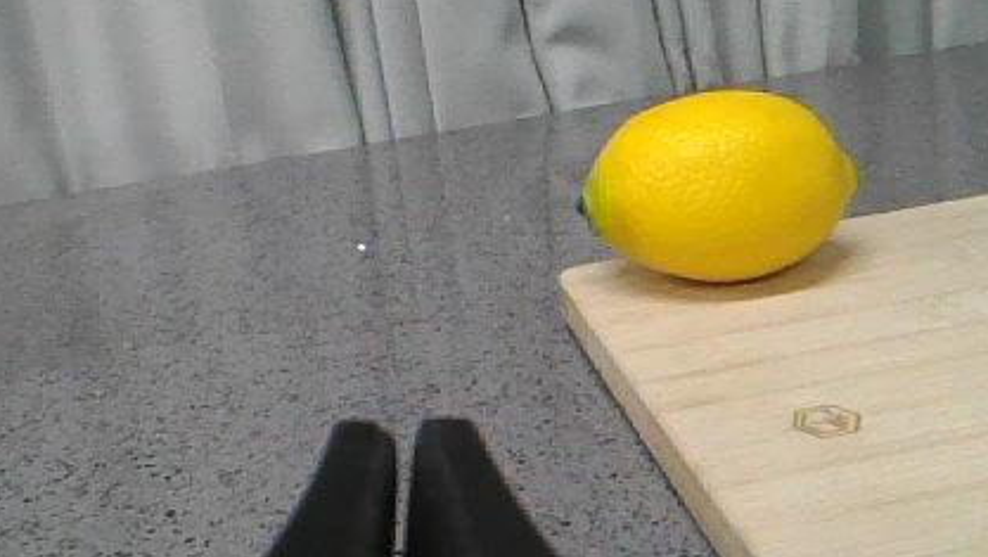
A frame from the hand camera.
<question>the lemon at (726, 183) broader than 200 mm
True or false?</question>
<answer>false</answer>
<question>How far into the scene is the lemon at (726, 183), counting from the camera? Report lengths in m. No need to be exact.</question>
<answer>Maybe 0.37 m.</answer>
